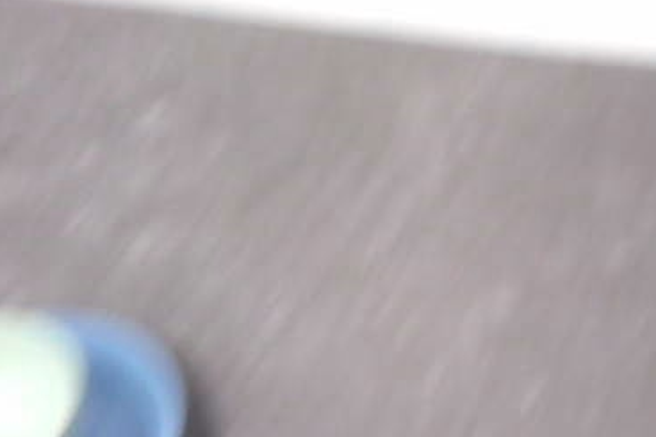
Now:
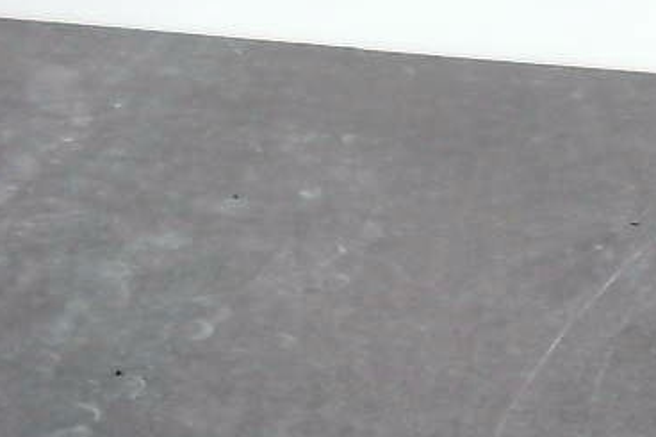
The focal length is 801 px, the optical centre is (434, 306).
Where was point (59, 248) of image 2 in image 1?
[430, 293]
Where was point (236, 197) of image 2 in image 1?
[559, 249]
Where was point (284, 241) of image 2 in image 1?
[597, 302]
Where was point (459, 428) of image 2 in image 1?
out of view
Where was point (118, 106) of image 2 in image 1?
[467, 139]
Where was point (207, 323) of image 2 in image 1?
[537, 379]
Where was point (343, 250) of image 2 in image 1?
[645, 316]
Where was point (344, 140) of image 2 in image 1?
[655, 186]
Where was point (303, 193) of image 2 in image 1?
[615, 248]
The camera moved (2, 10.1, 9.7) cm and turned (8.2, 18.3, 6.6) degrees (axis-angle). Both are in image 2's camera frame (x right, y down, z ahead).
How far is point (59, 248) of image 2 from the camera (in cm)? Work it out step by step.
Match in image 1: (430, 293)
Lens distortion: small
With the camera's turn undone = (430, 293) rotated by (-8.2, -18.3, -6.6) degrees = (169, 428)
Parallax in y = 428 - 248 = 180 px
Pixels from centre = 428 - 306 = 122 px
Depth = (focal length × move down - pixels from centre × move ahead) / parallax = (801 × 10.1 - 122 × 9.7) / 180 = (8090.1 - 1183.4) / 180 = 6906.7 / 180 = 38.4 cm
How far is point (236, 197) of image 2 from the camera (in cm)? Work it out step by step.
Match in image 1: (559, 249)
Lens distortion: small
With the camera's turn undone = (559, 249) rotated by (-8.2, -18.3, -6.6) degrees = (300, 365)
Parallax in y = 365 - 197 = 168 px
Pixels from centre = 365 - 306 = 59 px
Depth = (focal length × move down - pixels from centre × move ahead) / parallax = (801 × 10.1 - 59 × 9.7) / 168 = (8090.1 - 572.3) / 168 = 7517.8 / 168 = 44.7 cm
